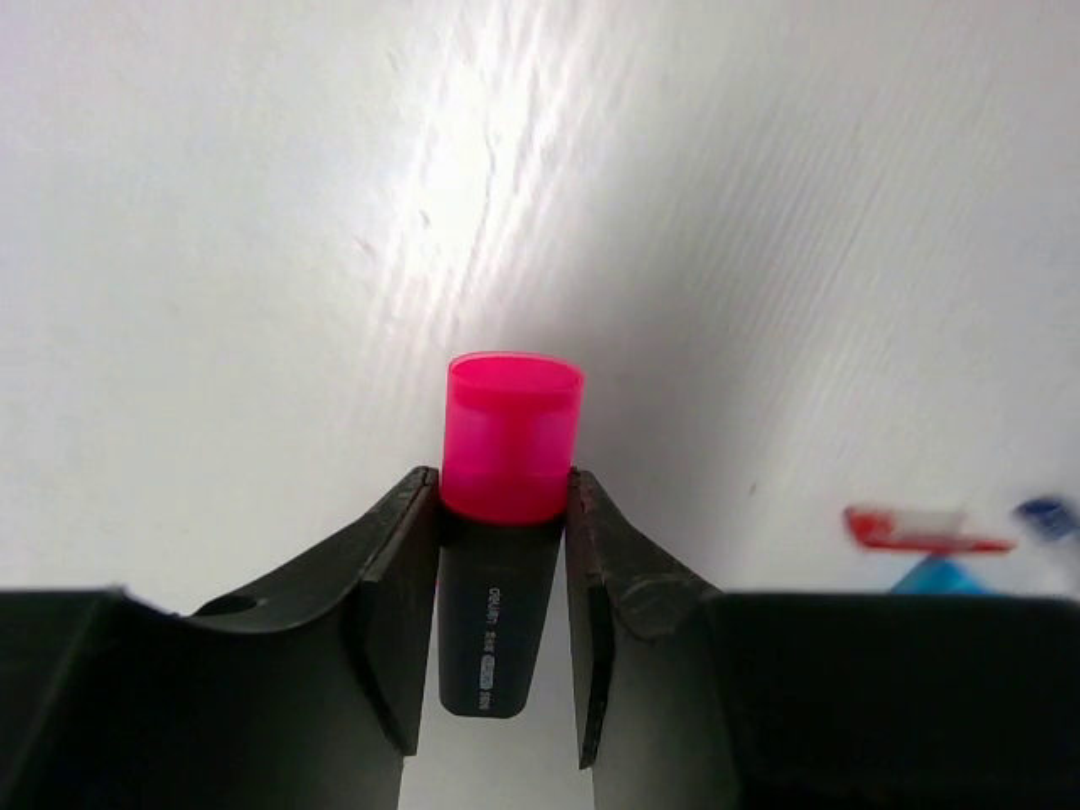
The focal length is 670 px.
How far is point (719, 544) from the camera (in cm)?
20.3
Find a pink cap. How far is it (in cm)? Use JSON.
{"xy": [512, 404], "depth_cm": 12.3}
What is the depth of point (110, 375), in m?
0.197
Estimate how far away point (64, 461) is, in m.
0.204
